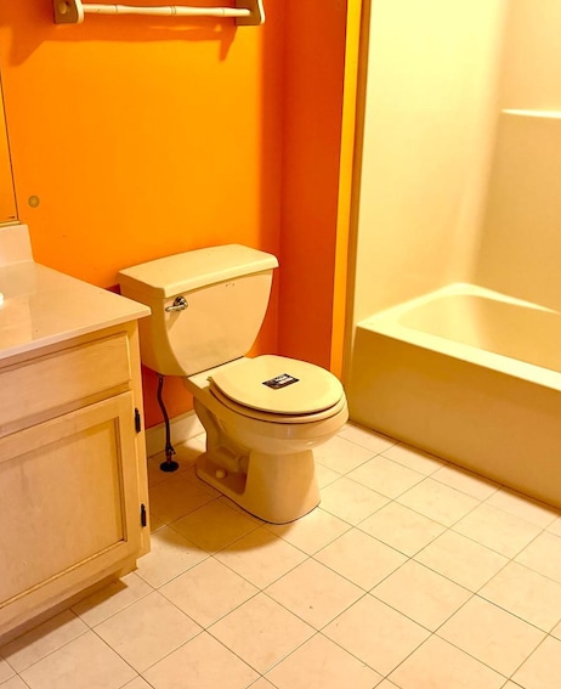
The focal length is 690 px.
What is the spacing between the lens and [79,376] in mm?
1554

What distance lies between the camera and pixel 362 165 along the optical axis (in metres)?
2.41

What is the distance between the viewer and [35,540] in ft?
5.25

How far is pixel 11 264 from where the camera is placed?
1.89 meters

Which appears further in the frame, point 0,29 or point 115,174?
point 115,174

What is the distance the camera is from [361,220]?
2.48 m

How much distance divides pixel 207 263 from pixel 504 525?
124cm

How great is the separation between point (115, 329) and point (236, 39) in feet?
3.96

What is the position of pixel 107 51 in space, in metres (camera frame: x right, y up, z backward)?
(-0.50, 0.85, -1.95)

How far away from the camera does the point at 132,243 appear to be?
220cm

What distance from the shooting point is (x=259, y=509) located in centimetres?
219

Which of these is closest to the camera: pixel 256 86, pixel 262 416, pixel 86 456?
pixel 86 456

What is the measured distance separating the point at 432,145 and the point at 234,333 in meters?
1.08

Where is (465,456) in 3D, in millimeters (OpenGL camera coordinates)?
(643, -387, -2476)

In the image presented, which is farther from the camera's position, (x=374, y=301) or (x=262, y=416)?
(x=374, y=301)

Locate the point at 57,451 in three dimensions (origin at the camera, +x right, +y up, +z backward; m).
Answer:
(-0.51, -0.24, -1.58)

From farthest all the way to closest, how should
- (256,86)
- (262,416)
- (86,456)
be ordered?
1. (256,86)
2. (262,416)
3. (86,456)

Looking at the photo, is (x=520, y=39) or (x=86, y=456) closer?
(x=86, y=456)

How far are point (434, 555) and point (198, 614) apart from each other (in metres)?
0.71

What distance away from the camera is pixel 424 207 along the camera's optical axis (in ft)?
8.88

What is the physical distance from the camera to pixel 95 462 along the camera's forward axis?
65.8 inches

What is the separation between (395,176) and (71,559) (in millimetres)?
1696

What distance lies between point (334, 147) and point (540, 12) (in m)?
0.98
